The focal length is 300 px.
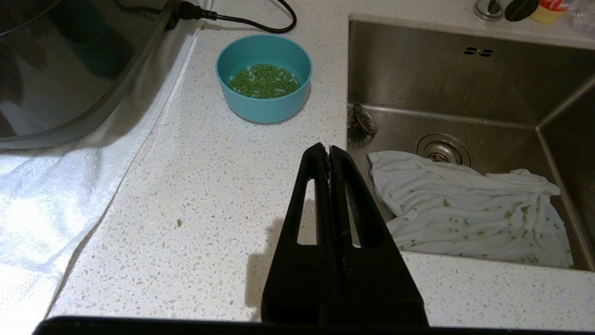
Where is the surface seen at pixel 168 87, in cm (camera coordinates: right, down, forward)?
(-15.8, -10.0, 36.9)

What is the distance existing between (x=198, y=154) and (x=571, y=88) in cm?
67.9

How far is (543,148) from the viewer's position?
0.615 m

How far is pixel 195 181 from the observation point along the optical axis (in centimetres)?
30.9

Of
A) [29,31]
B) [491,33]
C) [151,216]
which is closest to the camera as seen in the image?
[29,31]

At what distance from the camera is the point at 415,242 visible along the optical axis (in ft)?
1.524

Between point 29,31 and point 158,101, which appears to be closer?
point 29,31

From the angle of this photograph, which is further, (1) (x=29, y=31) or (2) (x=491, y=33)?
(2) (x=491, y=33)

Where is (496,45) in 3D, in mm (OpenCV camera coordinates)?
(339, -209, 504)

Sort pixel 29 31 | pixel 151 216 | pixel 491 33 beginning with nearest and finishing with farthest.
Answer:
pixel 29 31 < pixel 151 216 < pixel 491 33

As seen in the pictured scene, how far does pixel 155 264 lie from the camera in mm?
263

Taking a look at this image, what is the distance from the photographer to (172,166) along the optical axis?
31.6 cm

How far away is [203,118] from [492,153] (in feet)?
1.848

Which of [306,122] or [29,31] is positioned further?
[306,122]

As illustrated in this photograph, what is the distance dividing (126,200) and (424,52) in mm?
509

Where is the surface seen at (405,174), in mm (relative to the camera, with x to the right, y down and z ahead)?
(196, 9, 544)

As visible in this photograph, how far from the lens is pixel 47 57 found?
0.703 ft

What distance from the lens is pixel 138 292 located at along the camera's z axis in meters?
0.250

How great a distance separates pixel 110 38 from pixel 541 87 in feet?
2.273

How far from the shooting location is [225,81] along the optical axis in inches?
13.85

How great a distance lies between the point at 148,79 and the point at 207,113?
8.7 cm

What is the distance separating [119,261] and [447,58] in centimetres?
57.1

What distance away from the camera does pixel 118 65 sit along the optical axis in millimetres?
263
